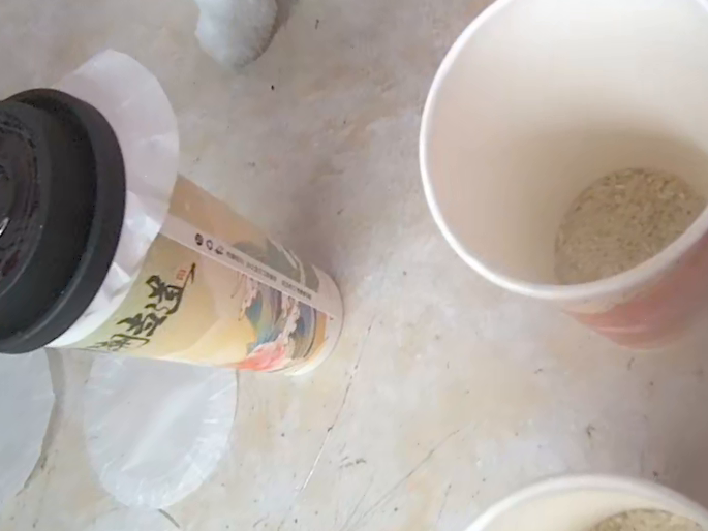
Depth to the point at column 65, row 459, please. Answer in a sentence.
I'd estimate 46.9 centimetres.
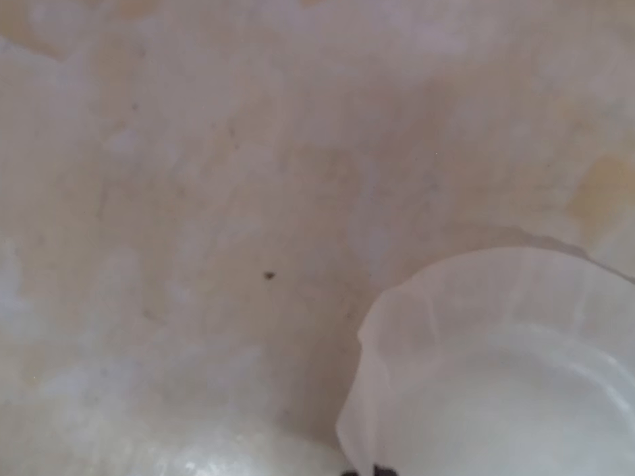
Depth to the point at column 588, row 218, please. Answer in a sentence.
I'd estimate 9.9 centimetres.
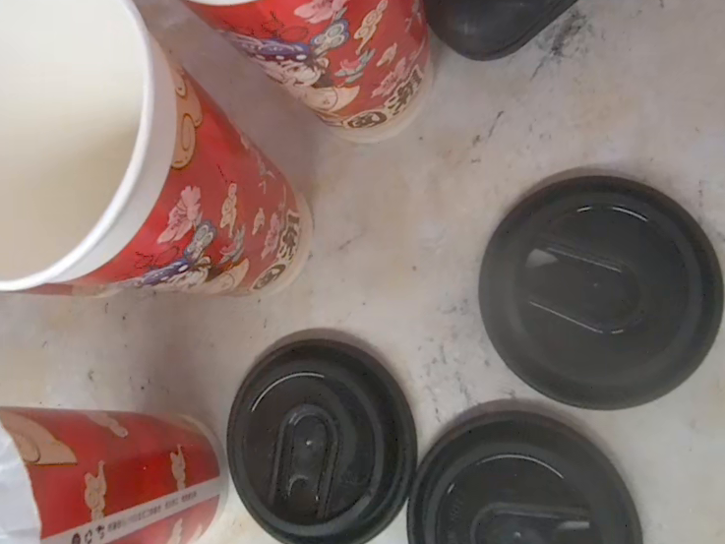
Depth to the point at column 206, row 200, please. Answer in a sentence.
I'd estimate 20.4 centimetres.
